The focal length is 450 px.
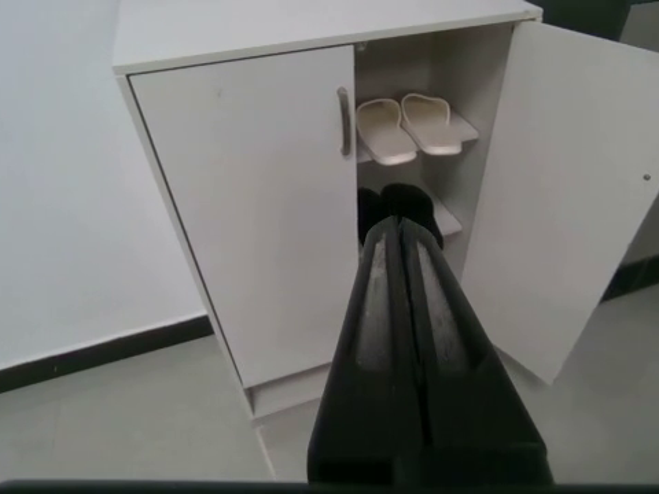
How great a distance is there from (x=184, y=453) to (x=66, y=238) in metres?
0.426

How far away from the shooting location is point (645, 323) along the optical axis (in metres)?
0.963

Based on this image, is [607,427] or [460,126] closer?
[460,126]

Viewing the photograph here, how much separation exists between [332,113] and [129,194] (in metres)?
0.416

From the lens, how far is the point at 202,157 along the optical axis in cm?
46.3

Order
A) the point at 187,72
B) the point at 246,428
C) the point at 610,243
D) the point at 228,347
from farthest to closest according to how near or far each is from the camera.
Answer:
the point at 246,428 → the point at 228,347 → the point at 610,243 → the point at 187,72

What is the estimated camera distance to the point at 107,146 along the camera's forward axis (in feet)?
2.238

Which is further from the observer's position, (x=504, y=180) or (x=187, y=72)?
(x=504, y=180)

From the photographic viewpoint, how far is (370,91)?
74.5 centimetres

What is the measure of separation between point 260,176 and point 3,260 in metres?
0.522

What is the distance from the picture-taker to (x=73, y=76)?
613 millimetres

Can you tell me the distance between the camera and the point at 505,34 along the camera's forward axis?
0.528m

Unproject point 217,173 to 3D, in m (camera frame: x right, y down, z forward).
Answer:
(-0.116, -0.077, 0.481)

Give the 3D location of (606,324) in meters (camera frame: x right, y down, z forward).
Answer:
(0.625, 0.175, 0.968)

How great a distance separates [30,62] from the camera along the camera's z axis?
1.950 feet

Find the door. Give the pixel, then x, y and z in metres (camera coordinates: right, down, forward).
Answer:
[584,179], at (0.305, -0.082, 0.518)

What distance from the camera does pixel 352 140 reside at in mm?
509

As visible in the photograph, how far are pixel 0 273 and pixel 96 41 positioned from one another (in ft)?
1.391
